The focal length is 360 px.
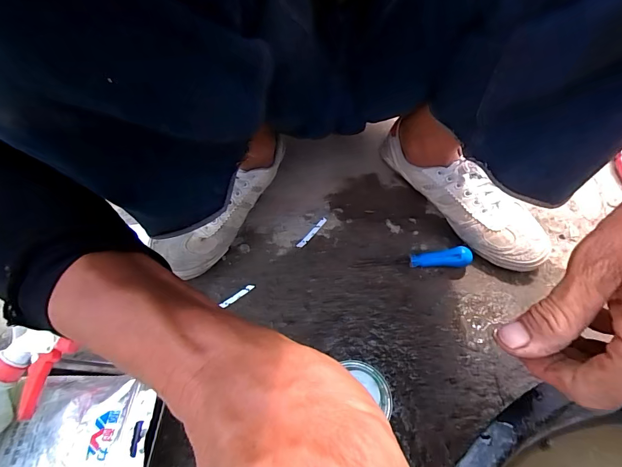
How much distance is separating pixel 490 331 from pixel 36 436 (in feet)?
1.568

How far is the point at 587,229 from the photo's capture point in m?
0.506

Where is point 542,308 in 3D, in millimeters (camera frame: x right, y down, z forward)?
(119, 38, 186)

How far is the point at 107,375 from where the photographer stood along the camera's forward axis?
354 mm

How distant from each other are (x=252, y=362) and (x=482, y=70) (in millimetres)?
238

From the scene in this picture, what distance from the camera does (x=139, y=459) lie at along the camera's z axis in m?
0.304

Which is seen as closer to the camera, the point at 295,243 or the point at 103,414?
the point at 103,414

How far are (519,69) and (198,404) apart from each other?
0.803 feet

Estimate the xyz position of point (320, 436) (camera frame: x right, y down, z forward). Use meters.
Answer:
(0.003, 0.061, 0.109)

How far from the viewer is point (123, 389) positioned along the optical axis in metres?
0.336

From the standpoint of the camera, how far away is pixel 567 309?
178 mm

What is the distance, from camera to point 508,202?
1.566ft

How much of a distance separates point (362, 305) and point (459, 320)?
0.384 ft

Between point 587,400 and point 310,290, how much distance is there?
31.8 centimetres

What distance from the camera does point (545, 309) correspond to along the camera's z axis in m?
0.185

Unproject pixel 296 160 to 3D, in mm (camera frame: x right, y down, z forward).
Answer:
(-23, -113, 560)

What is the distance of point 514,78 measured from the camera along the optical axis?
0.225 metres

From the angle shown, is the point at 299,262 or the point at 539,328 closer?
the point at 539,328

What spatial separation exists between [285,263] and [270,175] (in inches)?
4.91

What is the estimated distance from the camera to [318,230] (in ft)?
1.641

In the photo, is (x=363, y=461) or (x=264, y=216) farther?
(x=264, y=216)

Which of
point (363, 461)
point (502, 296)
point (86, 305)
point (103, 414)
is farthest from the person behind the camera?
point (502, 296)

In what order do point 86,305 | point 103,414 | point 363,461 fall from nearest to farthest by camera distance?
1. point 363,461
2. point 86,305
3. point 103,414
